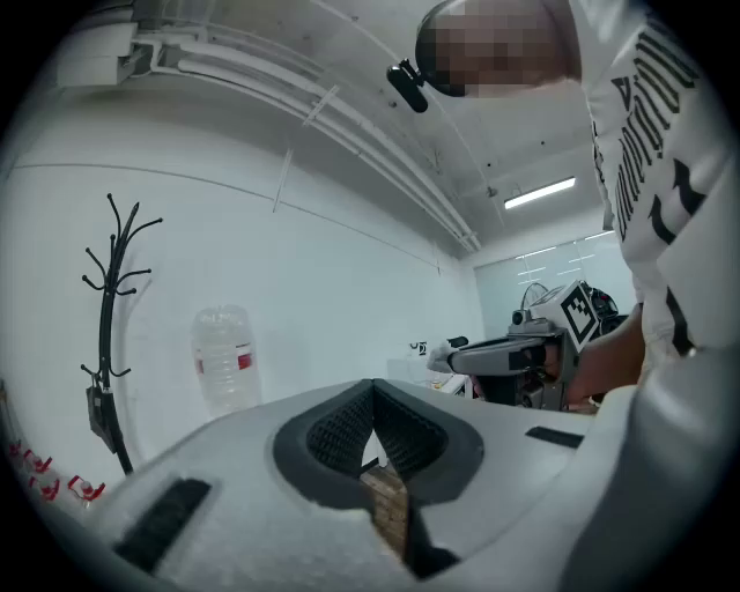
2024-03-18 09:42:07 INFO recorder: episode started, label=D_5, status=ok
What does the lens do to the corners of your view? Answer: They're darkened to black.
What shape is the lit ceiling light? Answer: It is a long, narrow rectangle.
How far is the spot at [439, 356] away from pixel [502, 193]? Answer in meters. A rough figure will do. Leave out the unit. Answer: 3.3
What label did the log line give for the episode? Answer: The episode's label was D_5.
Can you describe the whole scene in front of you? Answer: I see a white-walled room through a wide, curved view, with a grey gripper and its dark textured fingers close to the camera. A black coat stand and a large clear plastic bottle are by the wall on the left, with some red handles low down in the corner. On the right is a person in a white top with black markings, their face pixelated, near another grey device carrying a black-and-white square marker.
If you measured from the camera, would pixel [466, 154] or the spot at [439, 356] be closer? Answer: spot at [439, 356]
